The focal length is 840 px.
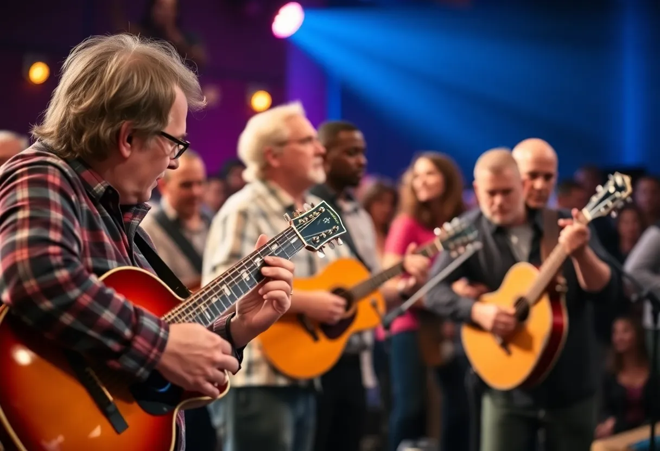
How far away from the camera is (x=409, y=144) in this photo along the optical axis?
1241 centimetres

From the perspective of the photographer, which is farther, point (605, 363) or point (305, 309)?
point (605, 363)

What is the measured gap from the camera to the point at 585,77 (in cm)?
1195

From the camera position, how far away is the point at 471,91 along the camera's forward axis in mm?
12242

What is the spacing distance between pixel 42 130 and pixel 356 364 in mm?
2709

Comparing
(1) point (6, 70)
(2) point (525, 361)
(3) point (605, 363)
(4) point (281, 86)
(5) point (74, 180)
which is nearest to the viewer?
(5) point (74, 180)

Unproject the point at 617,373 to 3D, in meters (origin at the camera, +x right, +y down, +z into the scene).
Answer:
(2.09, 1.07, 6.10)

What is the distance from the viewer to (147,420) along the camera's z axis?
6.94ft

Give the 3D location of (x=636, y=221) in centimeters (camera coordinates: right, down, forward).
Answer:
(259, -3, 710)

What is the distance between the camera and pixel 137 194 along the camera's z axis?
2.16m

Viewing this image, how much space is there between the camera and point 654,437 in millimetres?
3777

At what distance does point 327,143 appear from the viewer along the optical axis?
200 inches

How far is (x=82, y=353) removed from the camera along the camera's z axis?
6.60 feet

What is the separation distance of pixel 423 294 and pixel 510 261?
0.52 metres

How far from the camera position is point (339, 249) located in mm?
4512

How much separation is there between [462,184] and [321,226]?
148 inches

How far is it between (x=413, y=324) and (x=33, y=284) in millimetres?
4285

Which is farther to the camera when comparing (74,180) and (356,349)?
(356,349)

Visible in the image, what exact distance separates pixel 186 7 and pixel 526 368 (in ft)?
22.6

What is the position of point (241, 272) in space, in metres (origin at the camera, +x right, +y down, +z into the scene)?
(-0.24, 0.13, 2.32)

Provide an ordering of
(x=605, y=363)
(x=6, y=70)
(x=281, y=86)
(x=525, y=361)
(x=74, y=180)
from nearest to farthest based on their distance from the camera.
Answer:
(x=74, y=180), (x=525, y=361), (x=605, y=363), (x=6, y=70), (x=281, y=86)

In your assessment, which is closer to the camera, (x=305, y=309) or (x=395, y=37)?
(x=305, y=309)

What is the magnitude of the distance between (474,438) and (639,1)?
8910 mm
